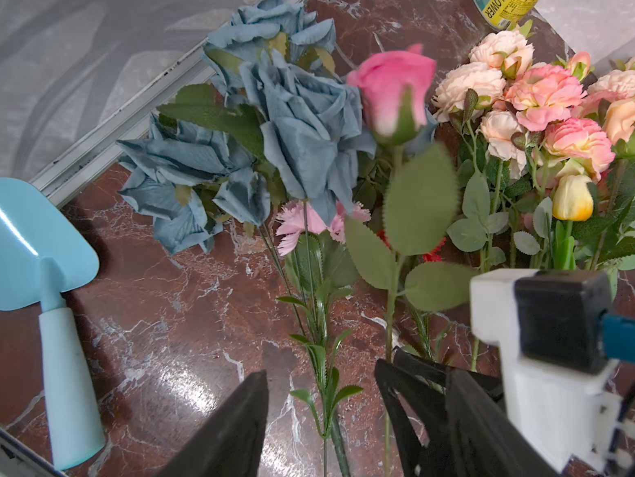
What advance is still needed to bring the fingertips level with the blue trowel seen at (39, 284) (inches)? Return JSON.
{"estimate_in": 4.2}
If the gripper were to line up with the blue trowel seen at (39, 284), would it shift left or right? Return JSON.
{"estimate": "left"}
